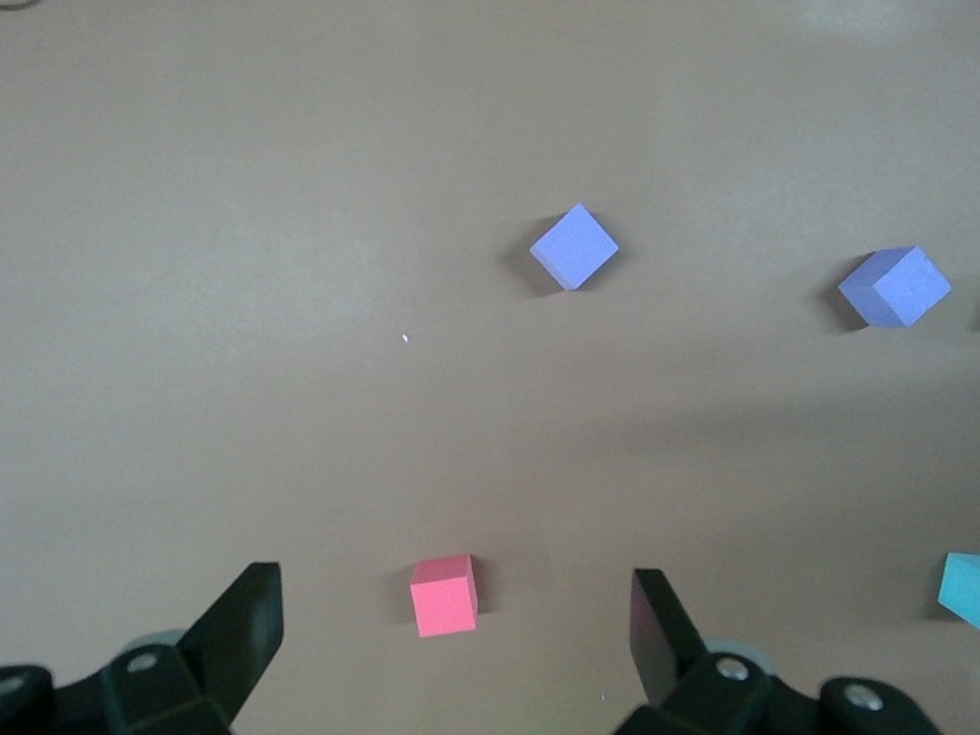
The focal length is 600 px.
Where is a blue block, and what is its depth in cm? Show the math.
Location: (576, 245)
Edge pixels: (549, 272), (599, 225)
Apparent size = sqrt((599 - 549)**2 + (272 - 225)**2) = 69 px
Physical size ~ 6.6 cm
Distance = focal length * physical size / apparent size = 600 * 6.6 / 69 = 57.4 cm
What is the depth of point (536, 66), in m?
0.62
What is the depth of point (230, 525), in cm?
66.8
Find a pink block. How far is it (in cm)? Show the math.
Location: (444, 590)
Edge pixels: (439, 559), (449, 632)
Apparent size = sqrt((449 - 439)**2 + (632 - 559)**2) = 74 px
Physical size ~ 7.7 cm
Distance = focal length * physical size / apparent size = 600 * 7.7 / 74 = 62.4 cm
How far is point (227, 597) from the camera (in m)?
0.13
